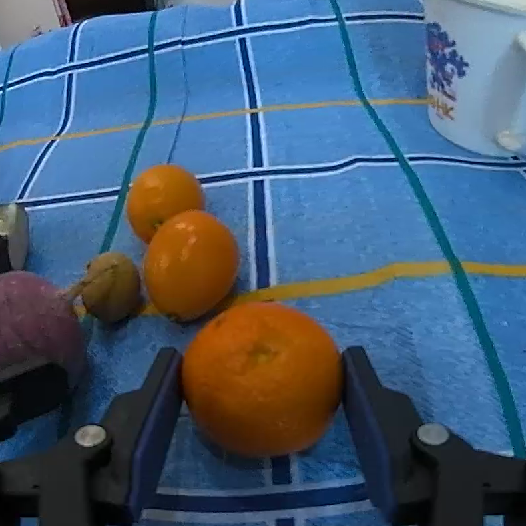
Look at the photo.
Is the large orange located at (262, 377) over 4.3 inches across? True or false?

False

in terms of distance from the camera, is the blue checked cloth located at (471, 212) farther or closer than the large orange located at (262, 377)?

farther

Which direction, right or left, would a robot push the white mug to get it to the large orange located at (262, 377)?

left

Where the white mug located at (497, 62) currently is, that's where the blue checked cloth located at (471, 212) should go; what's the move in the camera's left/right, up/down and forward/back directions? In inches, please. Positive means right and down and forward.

(0.9, -3.0, -0.3)

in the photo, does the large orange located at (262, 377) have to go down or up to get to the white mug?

up

